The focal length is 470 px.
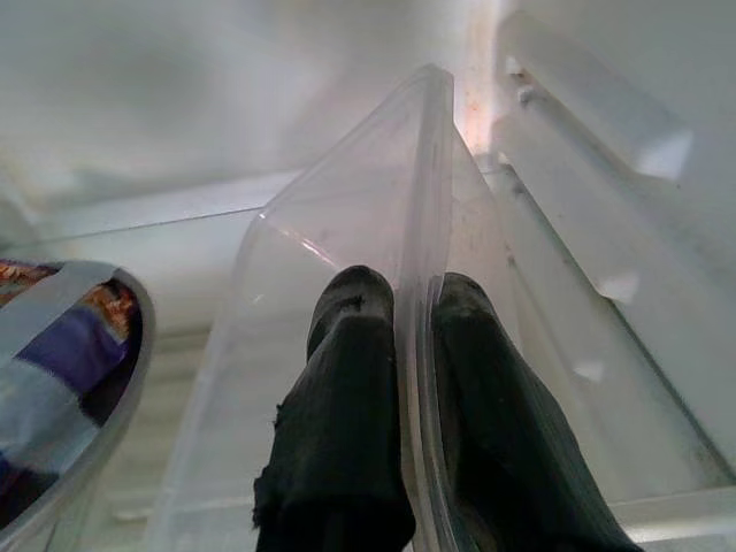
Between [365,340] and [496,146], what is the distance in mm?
263

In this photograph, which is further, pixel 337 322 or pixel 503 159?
pixel 503 159

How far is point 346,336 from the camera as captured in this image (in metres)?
0.07

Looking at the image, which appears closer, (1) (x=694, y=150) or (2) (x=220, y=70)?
(1) (x=694, y=150)

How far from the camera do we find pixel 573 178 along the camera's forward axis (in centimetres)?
20.6

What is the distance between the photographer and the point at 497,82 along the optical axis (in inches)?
11.33

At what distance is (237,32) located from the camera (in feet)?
0.88

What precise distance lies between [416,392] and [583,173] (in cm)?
16.2

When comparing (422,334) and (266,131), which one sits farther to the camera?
(266,131)

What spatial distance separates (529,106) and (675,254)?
130 mm

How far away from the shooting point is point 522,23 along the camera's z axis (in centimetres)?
24.1

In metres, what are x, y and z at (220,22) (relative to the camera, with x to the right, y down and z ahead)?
(-0.084, -0.142, 0.265)

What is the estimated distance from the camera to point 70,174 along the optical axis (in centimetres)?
33.2

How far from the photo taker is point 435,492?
69mm

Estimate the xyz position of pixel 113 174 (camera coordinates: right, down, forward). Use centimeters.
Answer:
(-18.1, -7.0, 33.1)

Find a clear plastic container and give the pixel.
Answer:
[344, 219]

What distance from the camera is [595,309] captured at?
0.668ft

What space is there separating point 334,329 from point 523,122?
22.2cm
